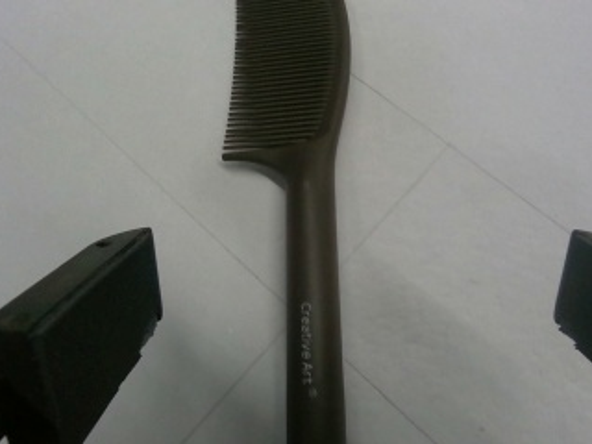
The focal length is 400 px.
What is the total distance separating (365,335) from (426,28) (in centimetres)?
13.9

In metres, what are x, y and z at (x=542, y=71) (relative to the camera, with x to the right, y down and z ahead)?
(0.108, -0.066, 0.169)

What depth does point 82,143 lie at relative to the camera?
0.181 meters

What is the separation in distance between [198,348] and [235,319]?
1.7cm

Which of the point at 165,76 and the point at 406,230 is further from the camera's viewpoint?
the point at 165,76

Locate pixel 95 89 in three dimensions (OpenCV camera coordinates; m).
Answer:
(-0.091, -0.061, 0.188)

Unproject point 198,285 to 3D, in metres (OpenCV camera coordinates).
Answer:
(-0.038, 0.025, 0.159)

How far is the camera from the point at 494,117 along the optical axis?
0.543 feet

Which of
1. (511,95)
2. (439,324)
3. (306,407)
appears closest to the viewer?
(306,407)

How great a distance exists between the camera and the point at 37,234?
17.2 centimetres

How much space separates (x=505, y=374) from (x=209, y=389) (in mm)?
107

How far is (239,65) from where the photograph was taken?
18.2cm

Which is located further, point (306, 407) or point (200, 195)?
point (200, 195)

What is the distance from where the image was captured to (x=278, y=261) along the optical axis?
15.8 cm

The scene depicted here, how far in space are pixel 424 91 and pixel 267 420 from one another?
0.481 ft

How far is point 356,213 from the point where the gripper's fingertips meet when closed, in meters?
0.050

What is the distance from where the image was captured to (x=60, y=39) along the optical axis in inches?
7.79

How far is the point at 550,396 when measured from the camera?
13.5cm

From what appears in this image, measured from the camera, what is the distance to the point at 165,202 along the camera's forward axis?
17.0 centimetres

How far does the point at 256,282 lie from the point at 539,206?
116 mm

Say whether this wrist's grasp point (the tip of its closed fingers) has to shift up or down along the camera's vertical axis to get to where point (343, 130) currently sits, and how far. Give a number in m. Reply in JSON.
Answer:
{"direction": "up", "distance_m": 0.045}

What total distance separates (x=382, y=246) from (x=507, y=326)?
2.14 inches

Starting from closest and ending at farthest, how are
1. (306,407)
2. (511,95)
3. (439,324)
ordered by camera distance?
(306,407) → (439,324) → (511,95)

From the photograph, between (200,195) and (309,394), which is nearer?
(309,394)

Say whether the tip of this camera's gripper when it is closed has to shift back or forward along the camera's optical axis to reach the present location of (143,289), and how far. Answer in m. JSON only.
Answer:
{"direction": "back", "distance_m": 0.028}

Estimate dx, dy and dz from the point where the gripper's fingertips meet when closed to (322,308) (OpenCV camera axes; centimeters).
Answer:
(-0.6, 2.3, 2.4)

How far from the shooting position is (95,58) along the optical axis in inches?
7.60
